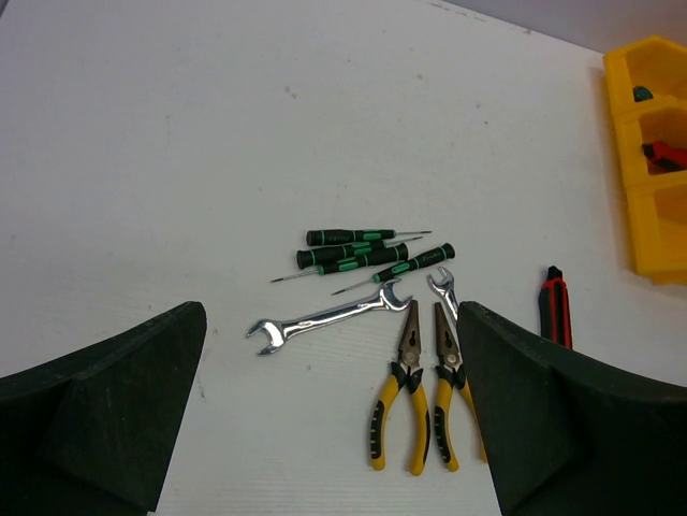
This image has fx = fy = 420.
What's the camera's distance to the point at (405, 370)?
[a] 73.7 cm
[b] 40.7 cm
[b]
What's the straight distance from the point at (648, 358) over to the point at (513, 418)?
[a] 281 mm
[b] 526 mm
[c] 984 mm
[b]
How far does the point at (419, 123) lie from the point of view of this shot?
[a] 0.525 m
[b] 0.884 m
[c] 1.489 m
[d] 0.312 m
[a]
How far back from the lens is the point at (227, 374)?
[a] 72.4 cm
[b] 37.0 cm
[b]
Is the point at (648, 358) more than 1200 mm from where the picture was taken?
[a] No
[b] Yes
[a]
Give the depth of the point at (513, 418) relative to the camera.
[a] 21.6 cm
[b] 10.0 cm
[b]
